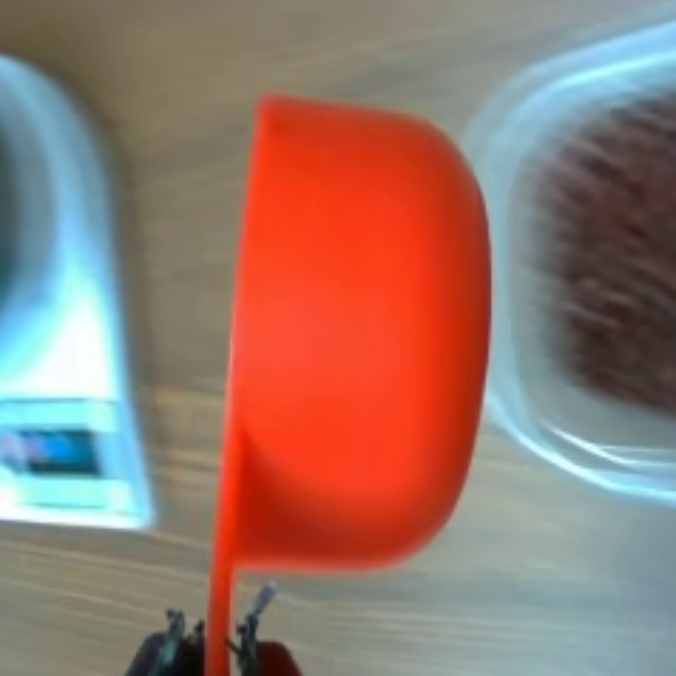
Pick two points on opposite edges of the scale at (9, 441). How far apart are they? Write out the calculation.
True size: about 20.8 cm
Edge pixels: (13, 518), (44, 76)
Apparent size = sqrt((44 - 13)^2 + (518 - 76)^2) = 443 px
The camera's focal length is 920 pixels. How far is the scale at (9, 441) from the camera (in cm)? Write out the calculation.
Distance = focal length * true size / apparent size = 920 * 20.8 / 443 = 43.2 cm
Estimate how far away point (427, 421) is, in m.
0.10
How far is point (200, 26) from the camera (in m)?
0.37
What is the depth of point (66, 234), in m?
0.39
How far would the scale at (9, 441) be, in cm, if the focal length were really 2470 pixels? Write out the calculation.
Distance = focal length * true size / apparent size = 2470 * 20.8 / 443 = 116.0 cm
